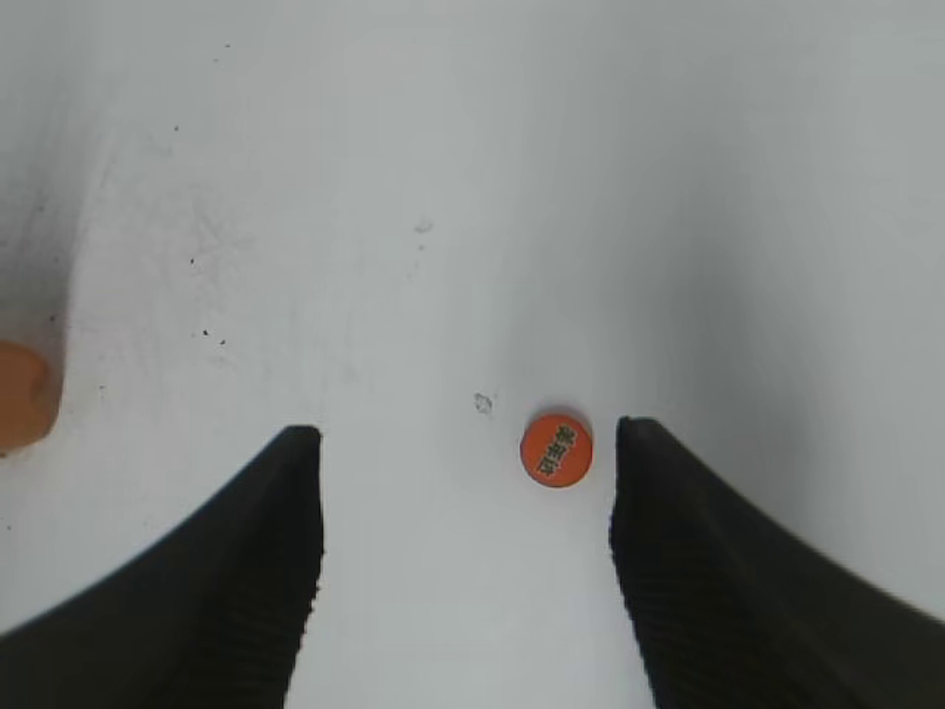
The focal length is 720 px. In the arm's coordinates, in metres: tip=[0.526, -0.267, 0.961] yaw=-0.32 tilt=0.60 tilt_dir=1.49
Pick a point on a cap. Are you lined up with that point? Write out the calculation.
Cap: pixel (555, 448)
Going straight down, the gripper lands at: (527, 455)
Error right in the picture ≈ 0.010 m
Error up in the picture ≈ 0.003 m
Picture right, in the arm's axes = (cos(yaw), sin(yaw)) = (cos(-0.32), sin(-0.32)) = (0.949, -0.315)
Picture up, in the arm's axes = (-sin(yaw), cos(yaw)) = (0.315, 0.949)
Move = error right · picture right + error up · picture up = 0.010 · (0.949, -0.315) + 0.003 · (0.315, 0.949) = (0.010, 0.000) m
Goal = tip + move = (0.526, -0.267) + (0.010, 0.000) = (0.536, -0.267) m
Distance to move = √(0.010² + 0.000²) = 0.010 m
Lined up (within 0.02 m)? 0.010 < 0.02, so yes
